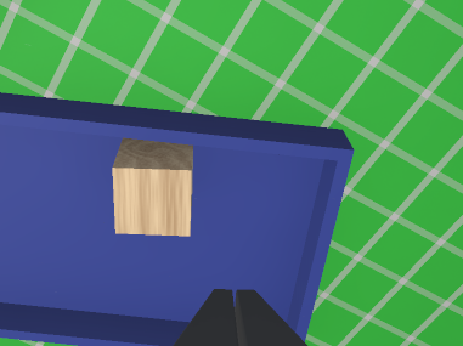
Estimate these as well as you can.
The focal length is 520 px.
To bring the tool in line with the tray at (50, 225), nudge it left.
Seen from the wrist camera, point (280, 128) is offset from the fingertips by 1.2 inches right.
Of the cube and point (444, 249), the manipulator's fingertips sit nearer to the cube.
